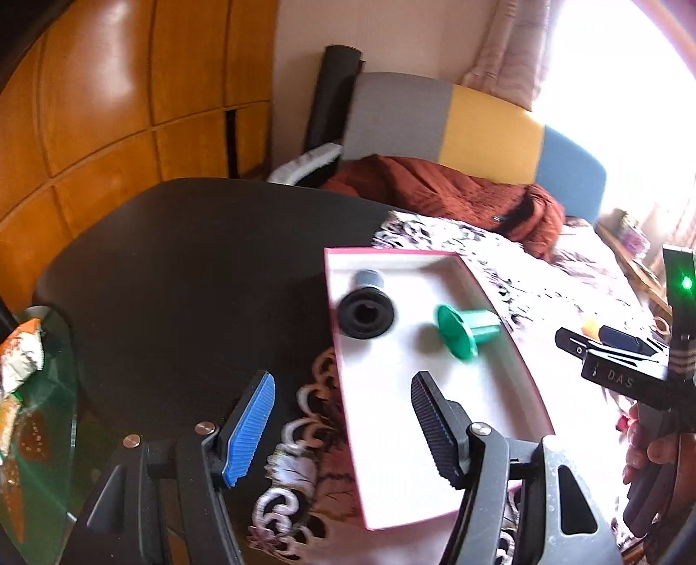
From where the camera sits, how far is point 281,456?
182 millimetres

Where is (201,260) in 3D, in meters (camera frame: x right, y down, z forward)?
(-0.203, -0.062, 0.345)

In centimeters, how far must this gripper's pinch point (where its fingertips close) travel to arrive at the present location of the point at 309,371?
11.8

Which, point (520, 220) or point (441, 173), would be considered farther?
point (441, 173)

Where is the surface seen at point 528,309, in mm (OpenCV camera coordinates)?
(272, 8, 323)

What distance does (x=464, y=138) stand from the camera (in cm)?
75.7

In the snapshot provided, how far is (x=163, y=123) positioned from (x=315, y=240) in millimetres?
766

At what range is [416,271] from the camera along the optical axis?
355mm

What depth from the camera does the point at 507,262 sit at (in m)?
0.41

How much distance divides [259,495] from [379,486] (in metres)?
0.09

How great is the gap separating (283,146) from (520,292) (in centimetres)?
137.1

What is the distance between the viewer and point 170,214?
443mm

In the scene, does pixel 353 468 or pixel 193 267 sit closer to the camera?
pixel 353 468

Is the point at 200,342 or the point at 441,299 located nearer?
the point at 200,342

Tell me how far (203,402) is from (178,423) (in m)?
0.03

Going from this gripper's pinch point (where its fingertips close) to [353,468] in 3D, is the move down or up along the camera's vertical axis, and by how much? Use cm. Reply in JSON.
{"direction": "down", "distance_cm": 7.6}

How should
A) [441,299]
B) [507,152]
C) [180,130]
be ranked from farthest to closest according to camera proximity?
[507,152] > [180,130] > [441,299]

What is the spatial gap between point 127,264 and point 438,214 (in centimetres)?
67.3

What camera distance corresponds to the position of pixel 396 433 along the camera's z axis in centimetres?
20.1

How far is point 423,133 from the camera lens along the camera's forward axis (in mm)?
798

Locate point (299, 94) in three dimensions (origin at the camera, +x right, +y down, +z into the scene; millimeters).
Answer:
(-213, -1064, 1038)

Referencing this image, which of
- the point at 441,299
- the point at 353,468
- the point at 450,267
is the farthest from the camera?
the point at 450,267

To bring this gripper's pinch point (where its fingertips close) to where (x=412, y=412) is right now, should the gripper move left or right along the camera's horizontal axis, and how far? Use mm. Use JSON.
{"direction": "right", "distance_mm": 62}

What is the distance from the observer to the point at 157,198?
0.50 metres

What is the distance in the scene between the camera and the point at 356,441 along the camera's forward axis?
0.639ft

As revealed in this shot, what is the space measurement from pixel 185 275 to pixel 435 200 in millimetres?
601

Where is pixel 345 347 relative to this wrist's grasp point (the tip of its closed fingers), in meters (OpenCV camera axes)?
(0.003, 0.008, 0.129)
